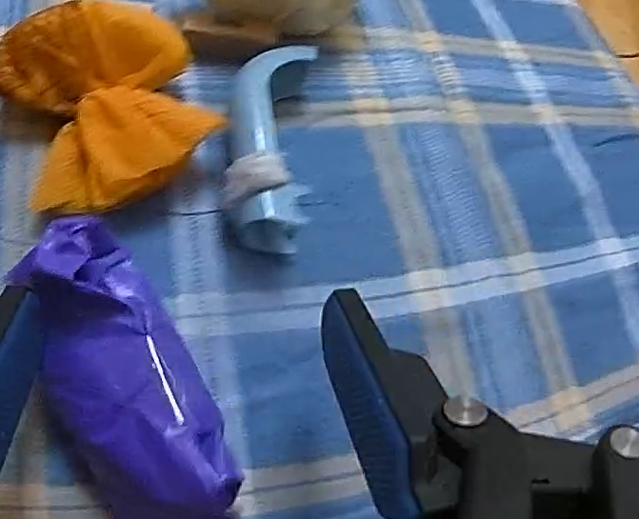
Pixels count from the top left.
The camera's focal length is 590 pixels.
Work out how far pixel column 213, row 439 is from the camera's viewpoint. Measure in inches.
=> about 5 inches
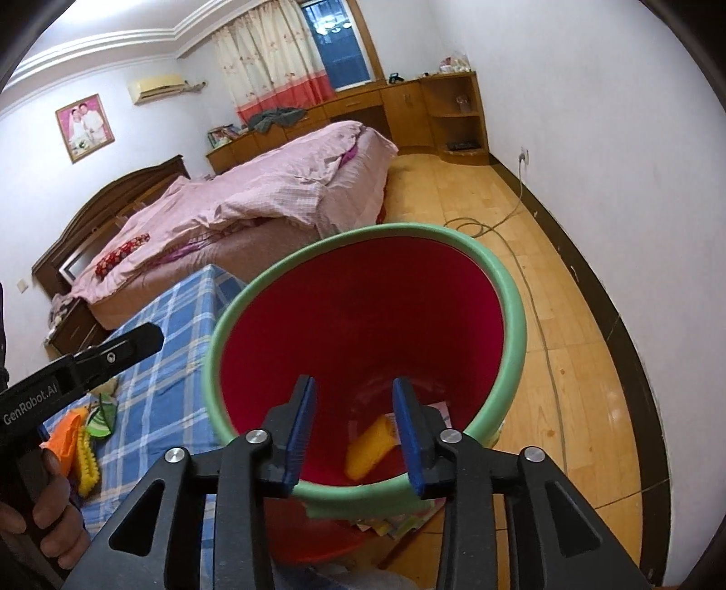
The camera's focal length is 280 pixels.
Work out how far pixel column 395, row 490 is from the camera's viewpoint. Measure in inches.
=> about 5 inches
